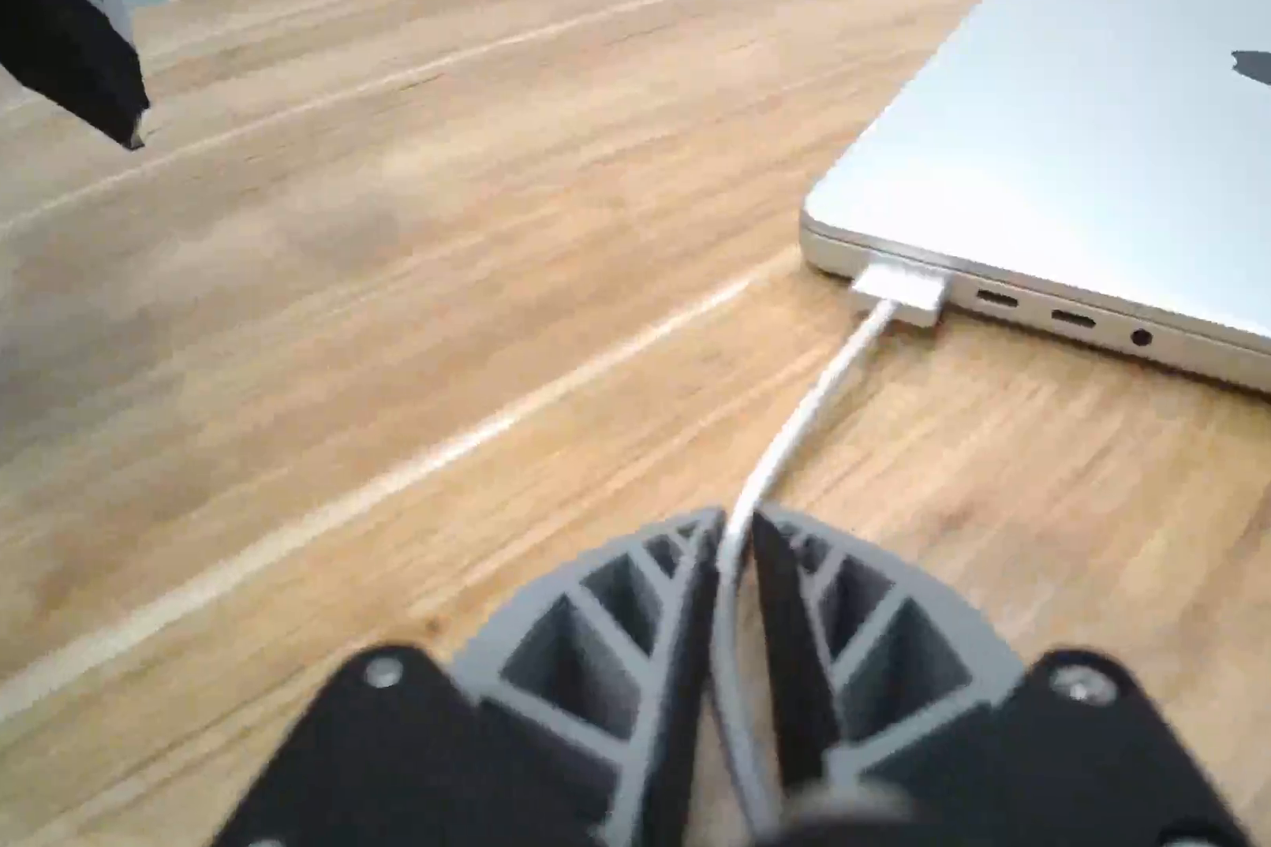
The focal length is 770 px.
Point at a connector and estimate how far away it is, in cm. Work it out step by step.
Pixel: (912, 285)
Edges: (856, 278), (943, 302)
Size in pixels = sqrt((943 - 856)**2 + (302 - 278)**2) = 90 px
Real size ~ 1.8 cm
Distance = focal length * real size / size in pixels = 770 * 1.8 / 90 = 15.4 cm
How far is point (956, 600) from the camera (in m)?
0.085
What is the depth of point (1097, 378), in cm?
14.4
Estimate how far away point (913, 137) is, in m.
0.191
